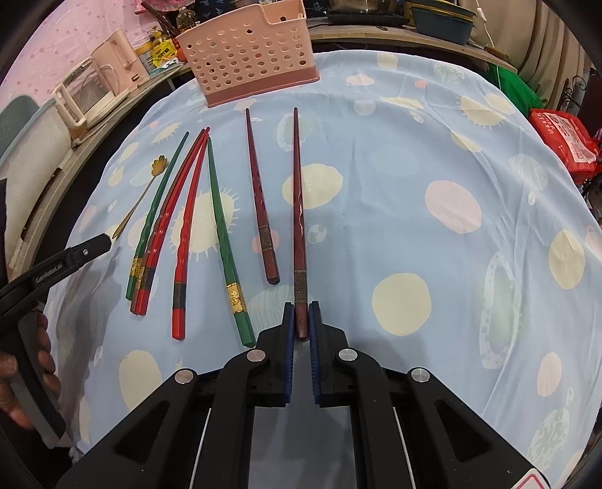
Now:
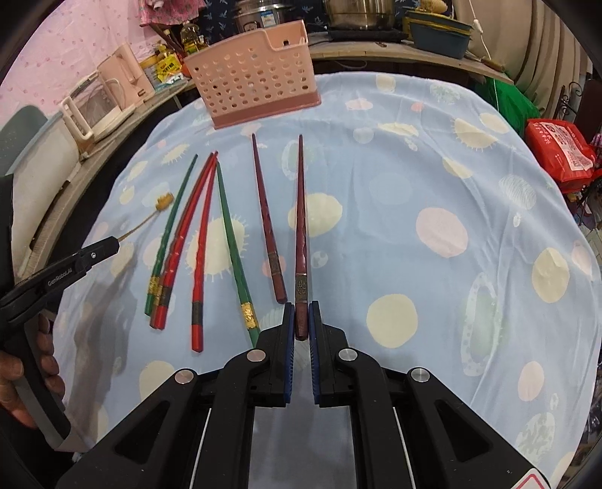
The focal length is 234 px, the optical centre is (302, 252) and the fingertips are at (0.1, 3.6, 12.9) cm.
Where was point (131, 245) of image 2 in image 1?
[117, 228]
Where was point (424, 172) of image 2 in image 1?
[431, 145]
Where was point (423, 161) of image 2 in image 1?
[429, 133]
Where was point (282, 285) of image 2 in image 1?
[274, 262]
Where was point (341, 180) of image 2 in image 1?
[342, 152]
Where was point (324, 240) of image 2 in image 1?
[322, 212]
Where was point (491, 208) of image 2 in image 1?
[505, 185]
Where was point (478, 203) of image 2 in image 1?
[490, 178]
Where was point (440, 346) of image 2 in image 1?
[455, 334]
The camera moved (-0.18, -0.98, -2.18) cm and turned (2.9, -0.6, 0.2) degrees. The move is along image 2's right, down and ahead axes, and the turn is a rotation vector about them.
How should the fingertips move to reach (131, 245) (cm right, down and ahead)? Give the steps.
In image 1: (117, 228)
Lens distortion: too large to triangulate
Depth ≈ 23.2 cm
Right of the camera ≈ -21.1 cm
Down from the camera ≈ -0.9 cm
From the fingertips = (right, down, depth) − fingertips = (-21.1, -0.9, 23.2) − (0.1, 3.6, 12.9) = (-21.2, -4.5, 10.3) cm
Between the fingers? no
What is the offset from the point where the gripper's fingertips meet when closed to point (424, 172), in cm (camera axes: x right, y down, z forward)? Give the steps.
In image 1: (431, 145)
Lens distortion: too large to triangulate
Depth ≈ 19.1 cm
Right of the camera ≈ 11.6 cm
Down from the camera ≈ -7.6 cm
From the fingertips = (right, down, depth) − fingertips = (11.6, -7.6, 19.1) − (0.1, 3.6, 12.9) = (11.5, -11.2, 6.2) cm
Between the fingers? no
